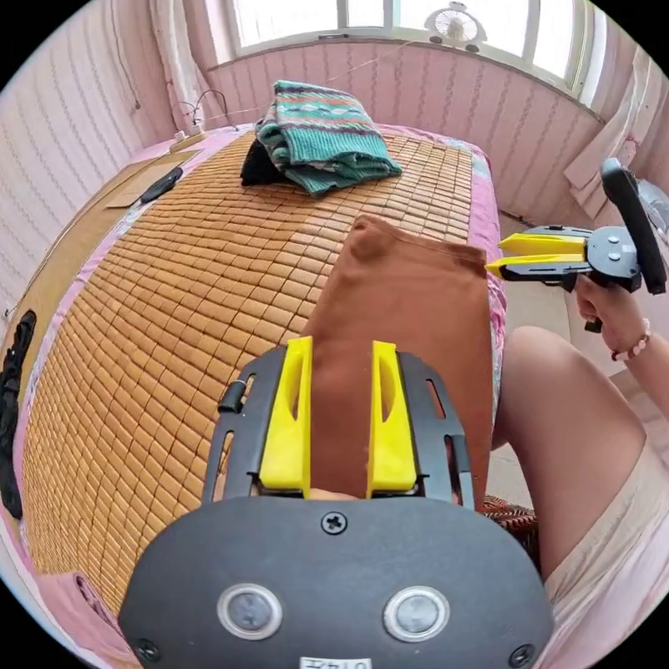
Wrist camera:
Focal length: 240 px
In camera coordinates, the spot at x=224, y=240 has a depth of 385 millimetres.
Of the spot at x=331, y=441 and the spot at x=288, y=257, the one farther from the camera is the spot at x=288, y=257.
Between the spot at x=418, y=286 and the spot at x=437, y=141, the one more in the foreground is the spot at x=418, y=286.
